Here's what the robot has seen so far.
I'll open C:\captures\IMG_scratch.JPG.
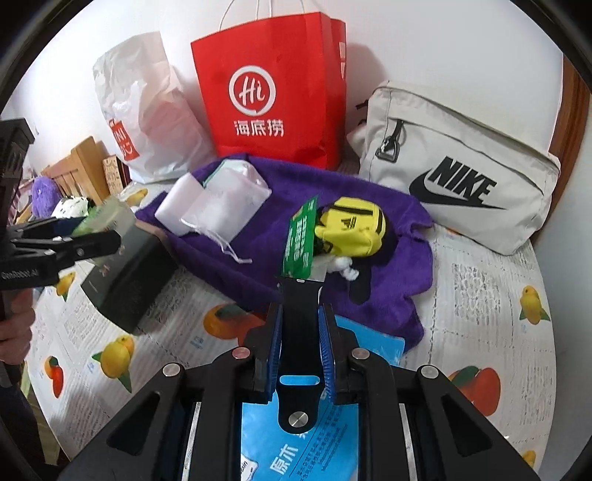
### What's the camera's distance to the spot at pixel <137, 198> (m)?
0.388 meters

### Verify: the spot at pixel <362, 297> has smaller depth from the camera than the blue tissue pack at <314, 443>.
no

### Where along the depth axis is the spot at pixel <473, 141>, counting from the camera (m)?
0.206 meters

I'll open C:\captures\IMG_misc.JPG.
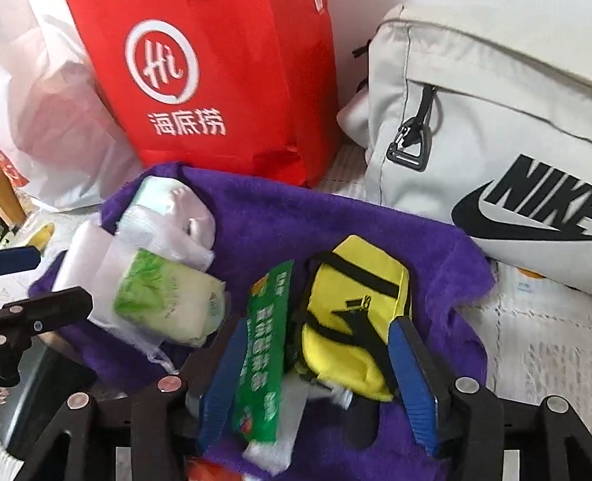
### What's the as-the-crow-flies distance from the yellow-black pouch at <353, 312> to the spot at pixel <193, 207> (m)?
0.185 meters

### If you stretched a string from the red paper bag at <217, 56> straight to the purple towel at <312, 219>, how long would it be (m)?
0.156 meters

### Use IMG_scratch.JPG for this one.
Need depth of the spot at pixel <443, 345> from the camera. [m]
0.180 meters

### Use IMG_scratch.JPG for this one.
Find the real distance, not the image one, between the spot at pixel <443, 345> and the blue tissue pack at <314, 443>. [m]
0.158 meters

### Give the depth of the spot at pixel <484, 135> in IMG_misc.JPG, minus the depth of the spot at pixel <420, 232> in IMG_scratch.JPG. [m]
-0.094 meters

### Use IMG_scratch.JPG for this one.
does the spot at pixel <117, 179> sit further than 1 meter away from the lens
no

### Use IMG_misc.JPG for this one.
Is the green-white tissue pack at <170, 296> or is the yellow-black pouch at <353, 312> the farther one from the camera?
the green-white tissue pack

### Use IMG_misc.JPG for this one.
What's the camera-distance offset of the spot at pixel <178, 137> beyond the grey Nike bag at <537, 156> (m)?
0.138 meters

